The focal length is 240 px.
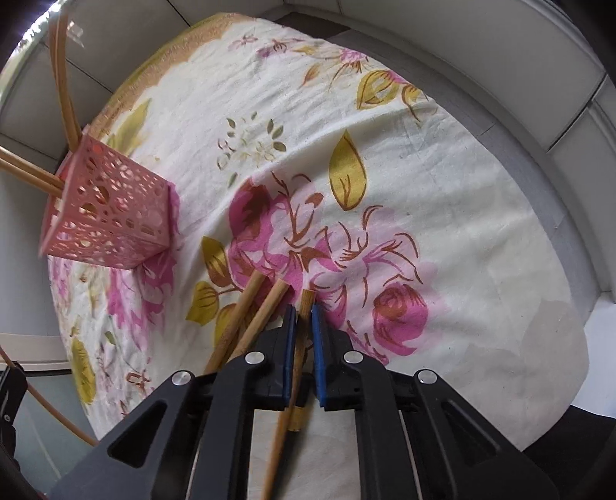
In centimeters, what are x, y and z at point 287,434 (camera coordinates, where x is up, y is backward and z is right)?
(-11.6, -12.0, -1.1)

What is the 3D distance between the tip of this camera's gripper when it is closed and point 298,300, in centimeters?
1.3

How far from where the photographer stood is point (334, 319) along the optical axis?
12.9cm

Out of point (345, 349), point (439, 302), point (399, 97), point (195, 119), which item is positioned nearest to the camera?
point (345, 349)

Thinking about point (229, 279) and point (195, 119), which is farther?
point (195, 119)

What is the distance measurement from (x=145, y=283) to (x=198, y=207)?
87 mm

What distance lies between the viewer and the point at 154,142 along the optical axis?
21.2cm

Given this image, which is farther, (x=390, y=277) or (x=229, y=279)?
(x=229, y=279)

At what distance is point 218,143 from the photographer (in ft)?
0.586

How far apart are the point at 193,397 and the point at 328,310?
3.41 inches

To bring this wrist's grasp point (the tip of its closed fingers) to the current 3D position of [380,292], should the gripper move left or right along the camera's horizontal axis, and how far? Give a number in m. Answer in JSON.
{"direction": "right", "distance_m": 0.041}

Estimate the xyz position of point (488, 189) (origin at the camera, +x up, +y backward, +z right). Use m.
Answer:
(0.040, -0.110, 0.115)

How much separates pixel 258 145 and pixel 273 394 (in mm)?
163

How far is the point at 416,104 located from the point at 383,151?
0.166 ft

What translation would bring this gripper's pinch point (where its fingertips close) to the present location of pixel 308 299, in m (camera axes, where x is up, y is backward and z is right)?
(0.011, -0.002, 0.001)

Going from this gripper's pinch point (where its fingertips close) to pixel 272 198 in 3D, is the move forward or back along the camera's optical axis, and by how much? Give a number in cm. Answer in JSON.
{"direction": "forward", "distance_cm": 2.3}

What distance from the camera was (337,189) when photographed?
139 millimetres

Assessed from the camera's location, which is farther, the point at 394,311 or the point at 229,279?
the point at 229,279

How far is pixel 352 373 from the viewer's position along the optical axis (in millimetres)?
74

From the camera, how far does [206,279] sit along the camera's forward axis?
15.7cm

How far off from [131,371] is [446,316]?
271 mm

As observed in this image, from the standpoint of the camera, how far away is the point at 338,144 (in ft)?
0.458

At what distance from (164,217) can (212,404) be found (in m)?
0.167

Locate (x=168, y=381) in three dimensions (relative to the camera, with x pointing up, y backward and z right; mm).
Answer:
(-43, -62, -46)

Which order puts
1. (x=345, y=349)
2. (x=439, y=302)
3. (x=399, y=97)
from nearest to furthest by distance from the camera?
1. (x=345, y=349)
2. (x=439, y=302)
3. (x=399, y=97)

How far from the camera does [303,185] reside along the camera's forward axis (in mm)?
147

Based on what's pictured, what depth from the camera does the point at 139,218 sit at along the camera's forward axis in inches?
5.74
